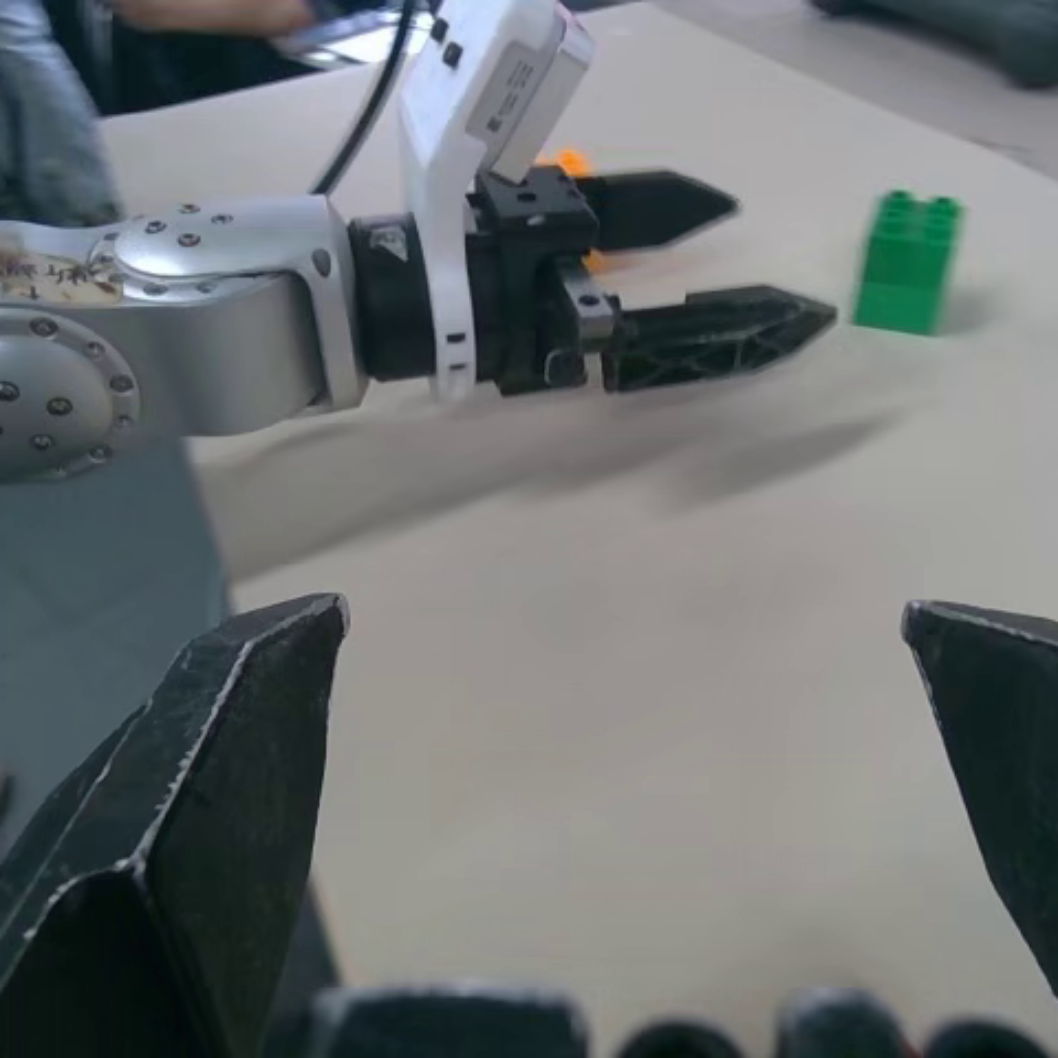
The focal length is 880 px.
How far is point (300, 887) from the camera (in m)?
0.08
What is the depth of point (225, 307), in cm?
22.8
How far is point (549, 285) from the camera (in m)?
0.25
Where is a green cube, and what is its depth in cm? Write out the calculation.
Pixel: (907, 265)
Edges: (894, 330), (921, 200)
Apparent span = √((921 − 894)² + (330 − 200)²) = 133 px
Real span ≈ 4.6 cm
Depth = focal length × real span / apparent span = 880 × 4.6 / 133 = 30.4 cm
